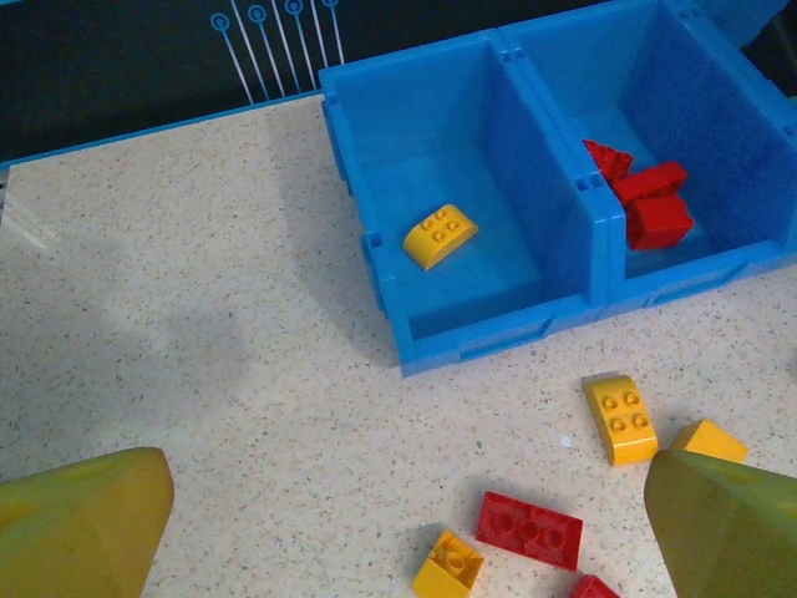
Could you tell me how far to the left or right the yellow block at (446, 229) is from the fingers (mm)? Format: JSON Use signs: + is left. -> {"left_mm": -34}
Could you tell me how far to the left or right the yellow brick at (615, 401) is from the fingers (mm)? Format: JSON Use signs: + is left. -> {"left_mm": -151}
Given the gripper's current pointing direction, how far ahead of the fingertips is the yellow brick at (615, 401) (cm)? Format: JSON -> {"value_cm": 20.9}
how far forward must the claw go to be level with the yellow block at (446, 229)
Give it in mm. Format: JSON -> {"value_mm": 332}
